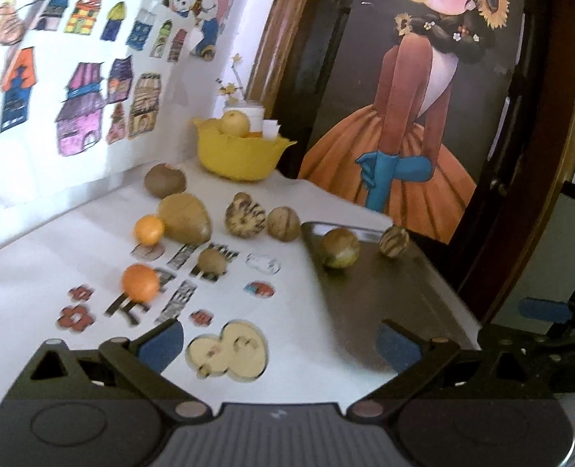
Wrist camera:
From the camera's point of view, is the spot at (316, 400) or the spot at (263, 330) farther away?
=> The spot at (263, 330).
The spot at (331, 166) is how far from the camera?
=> 94.1cm.
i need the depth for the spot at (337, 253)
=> 35.7cm.
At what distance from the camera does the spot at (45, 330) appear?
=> 15.9cm.
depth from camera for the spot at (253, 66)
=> 64.4cm.
